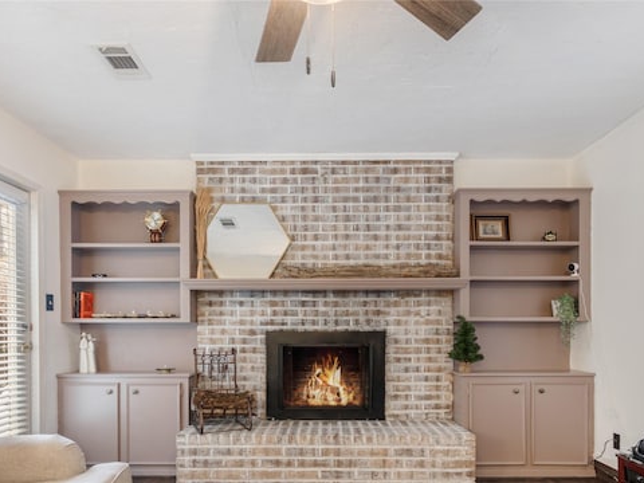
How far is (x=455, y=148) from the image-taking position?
14.5ft

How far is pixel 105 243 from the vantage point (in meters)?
4.51

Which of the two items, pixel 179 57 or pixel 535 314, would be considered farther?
pixel 535 314

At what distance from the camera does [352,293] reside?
179 inches

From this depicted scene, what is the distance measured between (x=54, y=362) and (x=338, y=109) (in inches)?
112

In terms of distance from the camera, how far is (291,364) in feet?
14.9

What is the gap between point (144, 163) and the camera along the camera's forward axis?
477 centimetres

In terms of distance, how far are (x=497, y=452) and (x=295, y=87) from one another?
3092mm

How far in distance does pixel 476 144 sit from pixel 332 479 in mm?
2690

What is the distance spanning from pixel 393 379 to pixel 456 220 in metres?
1.39

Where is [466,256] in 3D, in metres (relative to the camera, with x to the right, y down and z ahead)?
(1.14, 0.12, 4.44)

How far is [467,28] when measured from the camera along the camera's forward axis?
96.7 inches

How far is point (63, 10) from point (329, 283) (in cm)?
262

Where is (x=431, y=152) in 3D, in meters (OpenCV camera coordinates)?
(0.89, -0.72, 4.53)

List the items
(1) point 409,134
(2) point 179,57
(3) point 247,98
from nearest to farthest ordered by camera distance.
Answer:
1. (2) point 179,57
2. (3) point 247,98
3. (1) point 409,134

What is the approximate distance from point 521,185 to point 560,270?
777mm

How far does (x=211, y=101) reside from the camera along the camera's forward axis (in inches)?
132

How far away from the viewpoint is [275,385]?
4.47 meters

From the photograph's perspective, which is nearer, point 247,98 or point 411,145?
point 247,98

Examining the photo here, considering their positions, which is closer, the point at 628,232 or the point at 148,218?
the point at 628,232

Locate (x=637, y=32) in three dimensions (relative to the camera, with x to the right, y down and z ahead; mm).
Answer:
(1409, -931, 2506)

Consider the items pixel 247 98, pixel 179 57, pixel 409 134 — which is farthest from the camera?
pixel 409 134

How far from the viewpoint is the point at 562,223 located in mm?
4704
